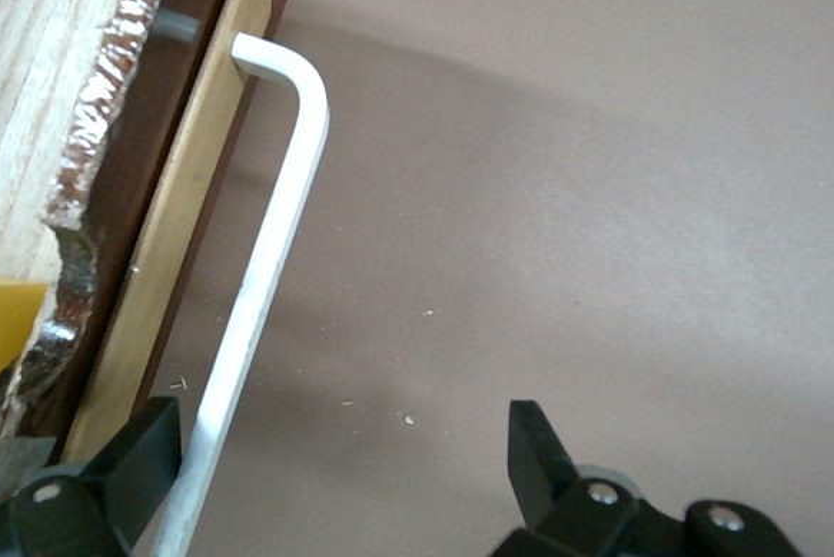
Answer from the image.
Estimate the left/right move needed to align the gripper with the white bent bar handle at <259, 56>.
0.023 meters left
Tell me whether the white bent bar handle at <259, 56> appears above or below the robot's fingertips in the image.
above
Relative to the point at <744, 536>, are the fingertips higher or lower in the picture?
higher
